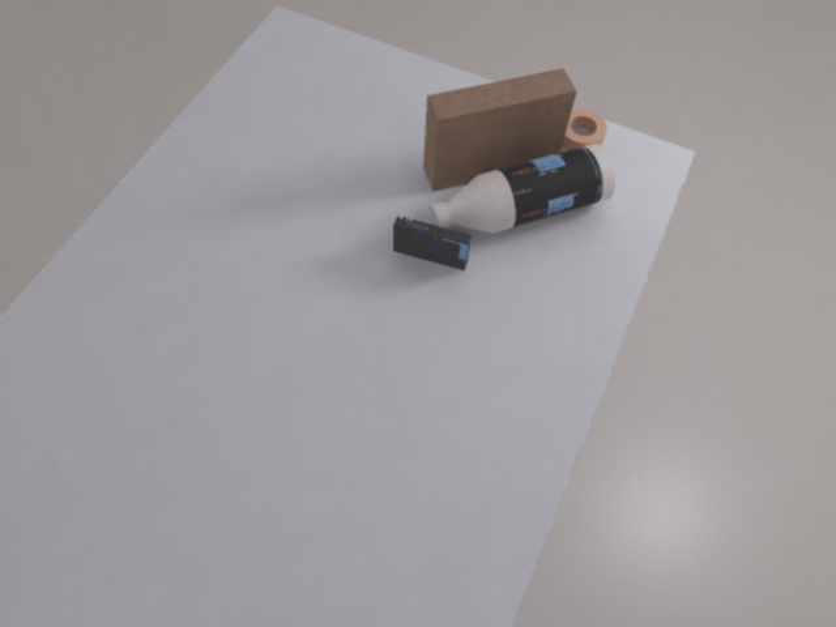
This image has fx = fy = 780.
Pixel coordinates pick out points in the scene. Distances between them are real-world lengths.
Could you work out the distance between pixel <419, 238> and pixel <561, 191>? 16 centimeters
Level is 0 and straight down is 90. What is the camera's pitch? 59°
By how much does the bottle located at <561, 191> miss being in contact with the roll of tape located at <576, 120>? 3 centimeters
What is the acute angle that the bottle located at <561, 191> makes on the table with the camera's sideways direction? 21°
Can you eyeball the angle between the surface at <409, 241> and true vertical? 0°
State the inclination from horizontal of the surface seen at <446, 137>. 90°
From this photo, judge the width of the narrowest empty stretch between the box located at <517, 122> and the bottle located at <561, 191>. 2 centimeters
